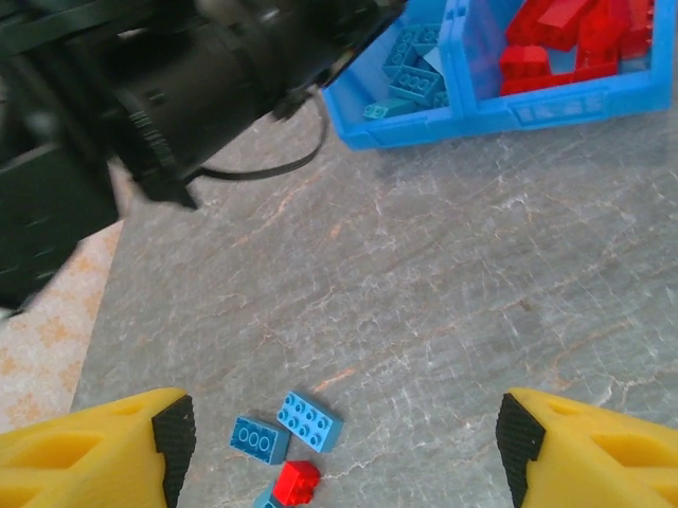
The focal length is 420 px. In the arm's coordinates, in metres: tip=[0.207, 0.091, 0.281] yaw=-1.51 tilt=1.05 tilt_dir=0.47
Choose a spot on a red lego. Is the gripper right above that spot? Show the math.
Red lego: pixel (297, 482)
Where the gripper would land: (563, 441)
Error right in the image ≈ -0.220 m
Error up in the image ≈ -0.030 m
Image right, in the arm's axes = (cos(yaw), sin(yaw)) = (cos(-1.51), sin(-1.51)) = (0.061, -0.998)
Image up, in the arm's axes = (-sin(yaw), cos(yaw)) = (0.998, 0.061)
Move = error right × image right + error up × image up = -0.220 × (0.061, -0.998) + (-0.030) × (0.998, 0.061) = (-0.043, 0.218) m
New position = tip + move = (0.207, 0.091) + (-0.043, 0.218) = (0.164, 0.309) m
Distance to move = √((-0.043)² + 0.218²) = 0.222 m
Lined up (within 0.02 m)? 0.222 ≥ 0.02, so no
